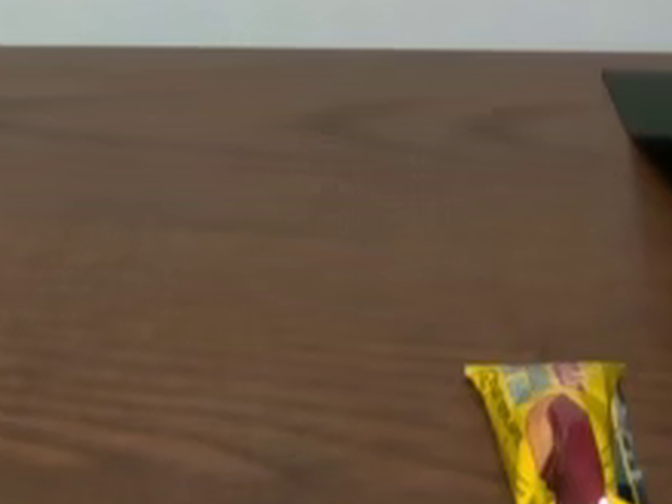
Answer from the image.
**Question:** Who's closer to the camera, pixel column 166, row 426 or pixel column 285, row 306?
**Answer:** Pixel column 166, row 426 sits closer.

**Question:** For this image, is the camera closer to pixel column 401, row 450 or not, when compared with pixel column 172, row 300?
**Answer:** Yes.

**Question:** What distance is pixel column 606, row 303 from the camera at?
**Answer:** Looks like 40.9 cm.

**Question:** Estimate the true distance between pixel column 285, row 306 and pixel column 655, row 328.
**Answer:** roughly 14.1 cm

